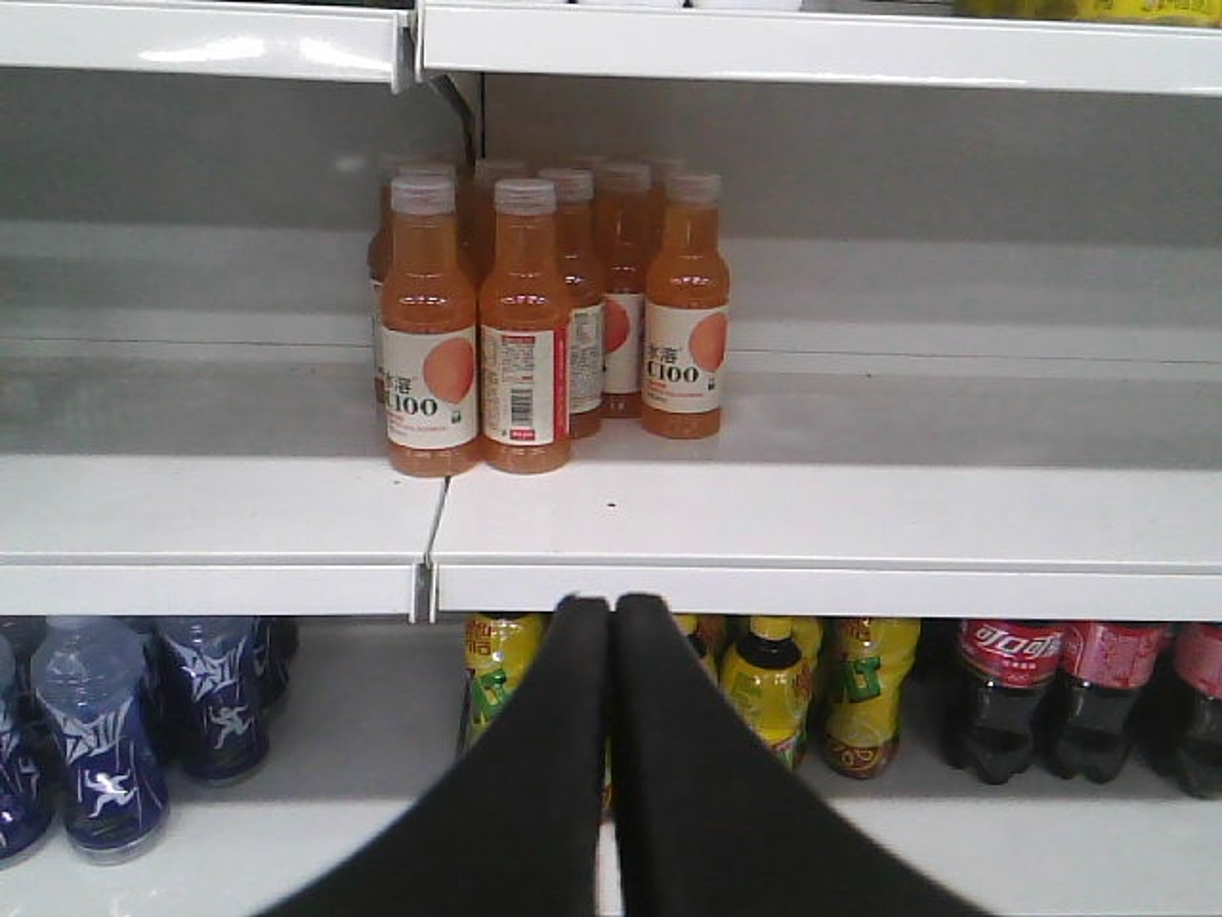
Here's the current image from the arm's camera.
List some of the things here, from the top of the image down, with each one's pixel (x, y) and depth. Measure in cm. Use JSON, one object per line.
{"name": "orange sauce bottle", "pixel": [661, 169], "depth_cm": 72.2}
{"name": "orange sauce bottle", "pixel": [487, 172], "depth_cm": 66.1}
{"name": "orange sauce bottle", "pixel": [621, 205], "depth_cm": 70.5}
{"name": "orange sauce bottle", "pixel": [583, 276], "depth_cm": 67.0}
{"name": "orange sauce bottle", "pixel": [688, 283], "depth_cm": 69.0}
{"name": "orange sauce bottle", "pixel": [524, 300], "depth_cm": 62.0}
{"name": "orange sauce bottle", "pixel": [428, 302], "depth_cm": 61.1}
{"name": "yellow bottle", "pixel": [713, 629], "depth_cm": 70.1}
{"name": "yellow bottle", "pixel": [808, 633], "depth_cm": 71.0}
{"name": "yellow bottle", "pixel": [499, 650], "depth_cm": 72.6}
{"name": "yellow bottle", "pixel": [871, 658], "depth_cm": 76.2}
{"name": "dark cola bottle", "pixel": [1104, 667], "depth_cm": 76.7}
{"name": "dark cola bottle", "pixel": [1005, 669], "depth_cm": 76.6}
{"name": "dark blue bottle", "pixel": [88, 673], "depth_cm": 65.4}
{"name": "yellow bottle", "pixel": [760, 677], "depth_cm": 68.1}
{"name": "dark blue bottle", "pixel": [214, 681], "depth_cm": 75.2}
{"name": "dark cola bottle", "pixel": [1184, 742], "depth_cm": 79.8}

